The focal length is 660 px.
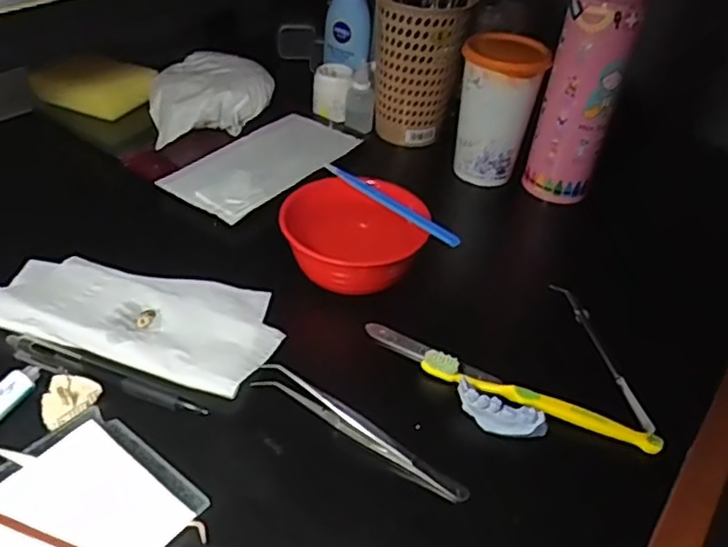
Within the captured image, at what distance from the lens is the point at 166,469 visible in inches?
14.46

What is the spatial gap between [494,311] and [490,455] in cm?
27.3

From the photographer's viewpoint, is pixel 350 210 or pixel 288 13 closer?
pixel 350 210

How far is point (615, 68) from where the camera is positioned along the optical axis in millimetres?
537

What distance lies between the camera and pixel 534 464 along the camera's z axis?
16.27 inches

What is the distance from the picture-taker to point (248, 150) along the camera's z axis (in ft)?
2.041

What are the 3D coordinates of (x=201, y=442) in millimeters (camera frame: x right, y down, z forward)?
(-95, 99, 383)

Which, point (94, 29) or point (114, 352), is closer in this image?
point (114, 352)

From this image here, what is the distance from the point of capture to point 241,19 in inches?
33.19

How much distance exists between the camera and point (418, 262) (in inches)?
27.40

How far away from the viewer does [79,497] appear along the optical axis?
0.348 m

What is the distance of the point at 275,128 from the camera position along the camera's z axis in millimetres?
661

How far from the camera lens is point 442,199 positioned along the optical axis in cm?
68.2

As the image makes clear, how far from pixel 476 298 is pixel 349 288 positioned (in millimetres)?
231

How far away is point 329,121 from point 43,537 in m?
0.501

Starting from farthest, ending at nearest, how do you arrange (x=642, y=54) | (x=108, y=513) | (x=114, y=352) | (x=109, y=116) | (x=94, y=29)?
(x=642, y=54), (x=94, y=29), (x=109, y=116), (x=114, y=352), (x=108, y=513)

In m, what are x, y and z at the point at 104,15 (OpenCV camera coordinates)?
(-0.318, -0.315, 0.801)

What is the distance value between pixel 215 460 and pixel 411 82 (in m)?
0.418

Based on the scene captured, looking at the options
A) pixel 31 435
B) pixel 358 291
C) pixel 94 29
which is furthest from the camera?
pixel 94 29

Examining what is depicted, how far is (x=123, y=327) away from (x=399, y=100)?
358 mm

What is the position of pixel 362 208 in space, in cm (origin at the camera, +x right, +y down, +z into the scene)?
(-0.1, -5.1, 51.6)

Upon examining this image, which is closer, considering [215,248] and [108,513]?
[108,513]
